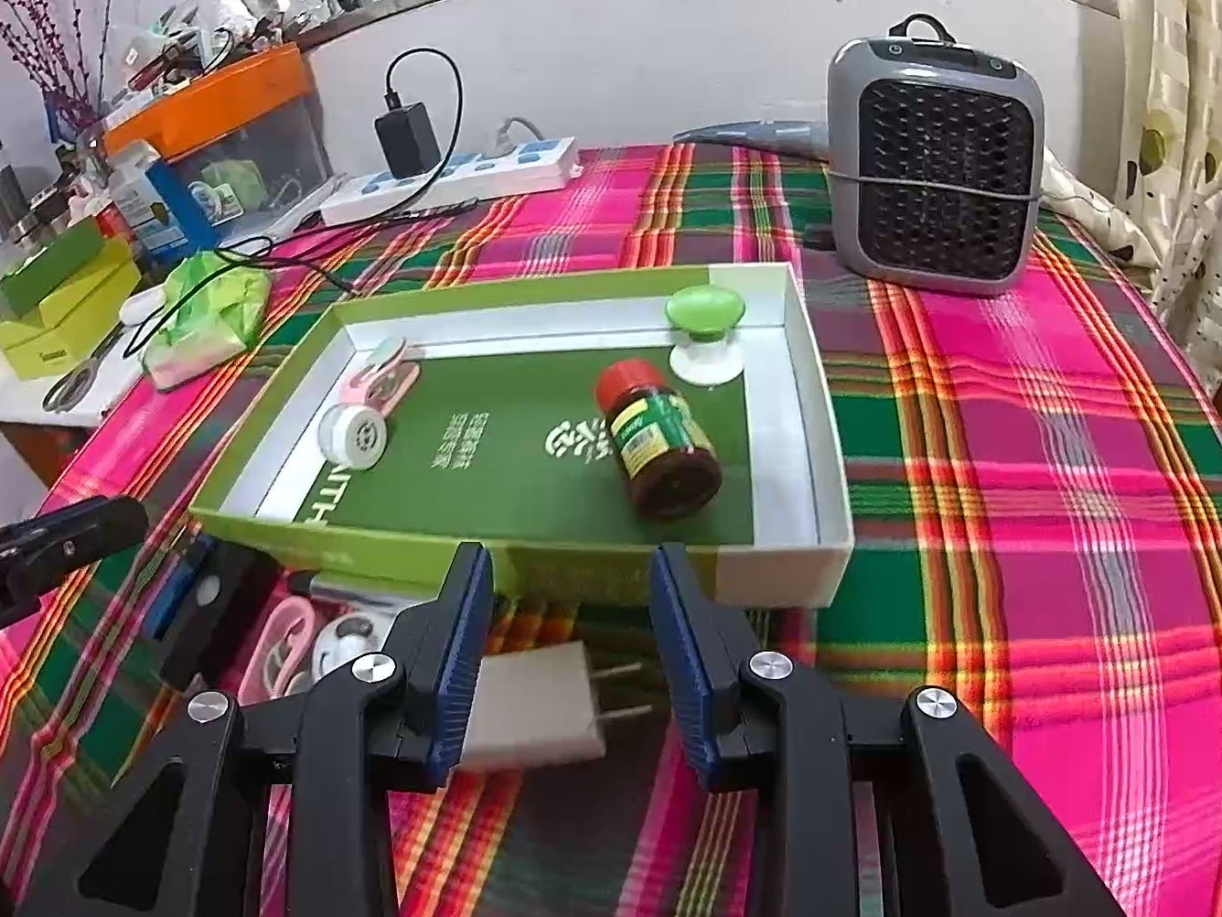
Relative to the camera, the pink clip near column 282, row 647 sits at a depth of 6 in.
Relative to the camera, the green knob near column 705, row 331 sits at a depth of 8 in.
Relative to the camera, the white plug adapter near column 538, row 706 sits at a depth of 5 in.
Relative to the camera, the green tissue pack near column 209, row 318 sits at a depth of 13 in.
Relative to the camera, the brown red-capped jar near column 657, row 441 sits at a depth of 7 in.
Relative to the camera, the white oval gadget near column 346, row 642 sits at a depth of 6 in.
